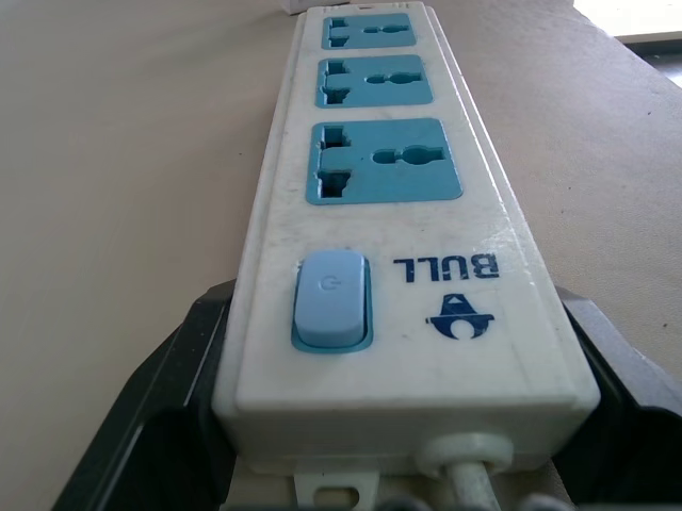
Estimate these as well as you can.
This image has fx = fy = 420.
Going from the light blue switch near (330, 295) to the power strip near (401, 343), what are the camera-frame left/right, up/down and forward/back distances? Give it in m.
right 0.011 metres, down 0.007 metres, back 0.002 metres
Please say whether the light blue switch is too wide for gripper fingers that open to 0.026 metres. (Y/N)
N
